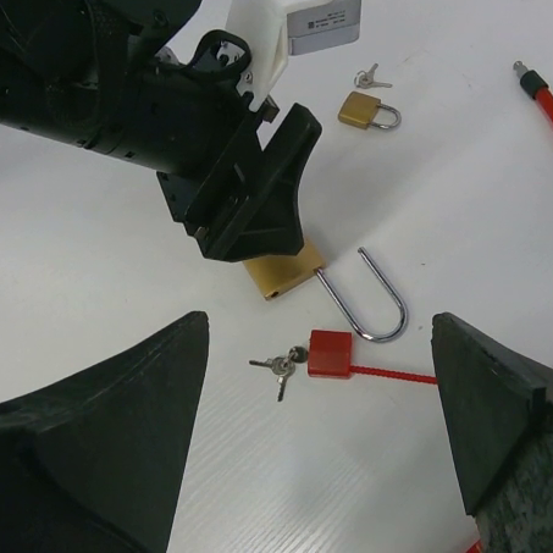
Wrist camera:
From the image, the width of the red plastic block at pixel (x=330, y=346) is estimated at 30 millimetres.
In real life, the small padlock at pixel (x=359, y=110) is about 59 millimetres long.
Looking at the red plastic block at pixel (x=330, y=346) and the small padlock at pixel (x=359, y=110), what sits nearer the lens is the red plastic block.
